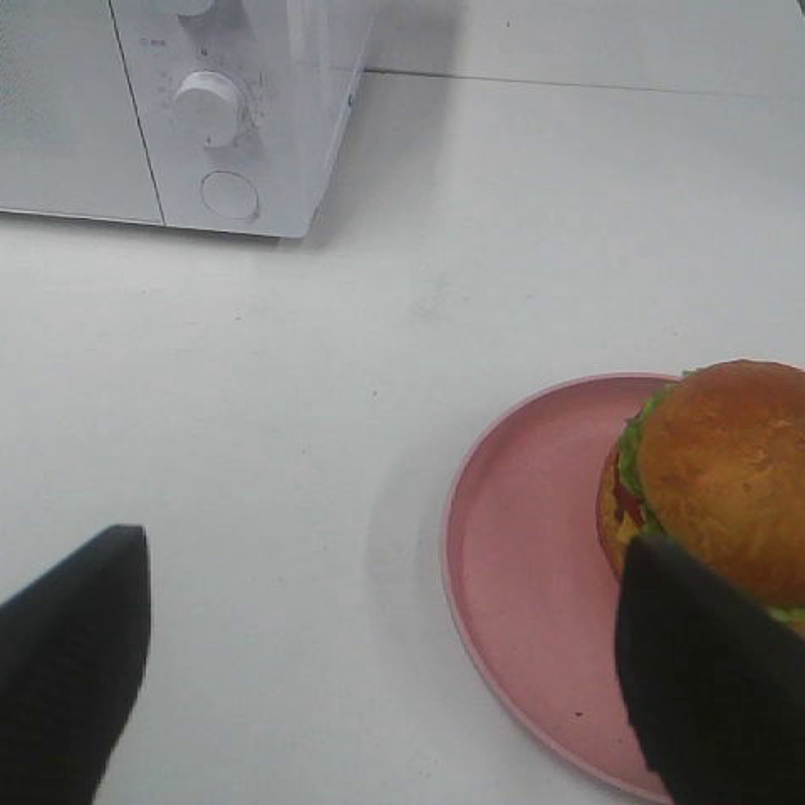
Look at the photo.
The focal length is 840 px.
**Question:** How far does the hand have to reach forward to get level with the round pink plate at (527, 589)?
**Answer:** 22.1 cm

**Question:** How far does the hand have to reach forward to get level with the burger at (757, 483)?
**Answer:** 17.3 cm

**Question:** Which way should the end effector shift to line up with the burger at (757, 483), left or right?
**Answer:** right

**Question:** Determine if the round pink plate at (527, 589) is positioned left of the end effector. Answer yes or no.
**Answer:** no

